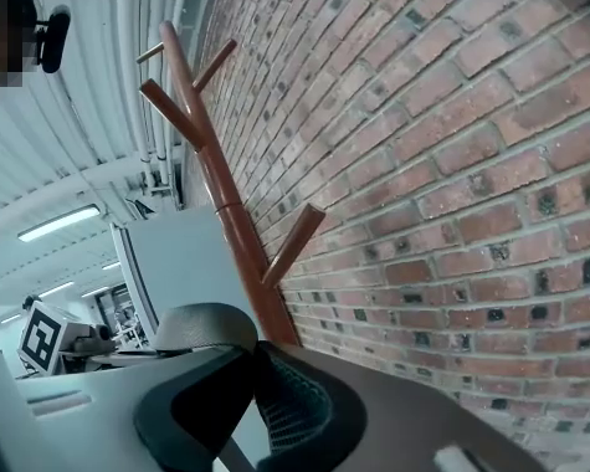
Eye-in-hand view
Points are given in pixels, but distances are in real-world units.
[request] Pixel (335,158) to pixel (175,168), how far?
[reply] 94 inches
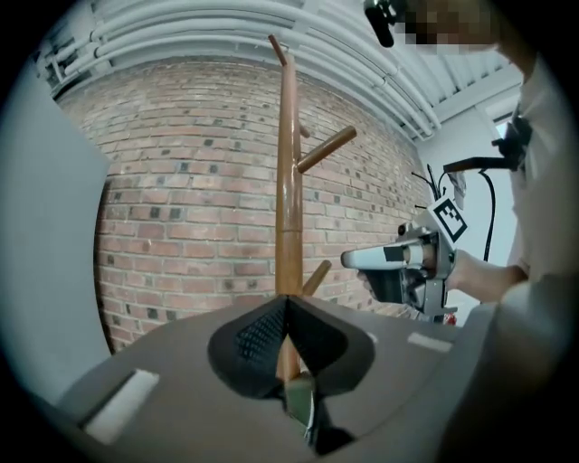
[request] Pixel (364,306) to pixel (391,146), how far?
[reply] 52 inches
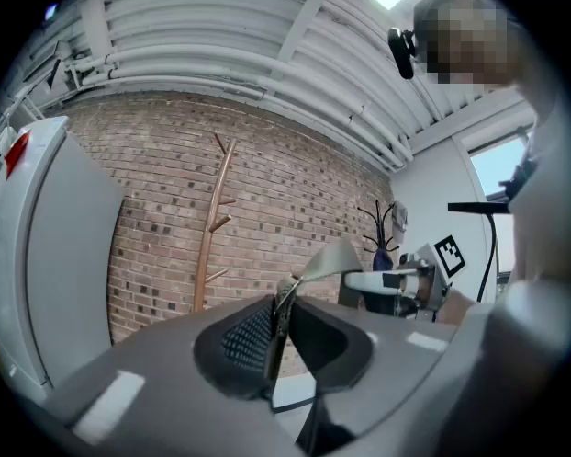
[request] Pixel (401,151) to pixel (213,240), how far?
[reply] 82 inches
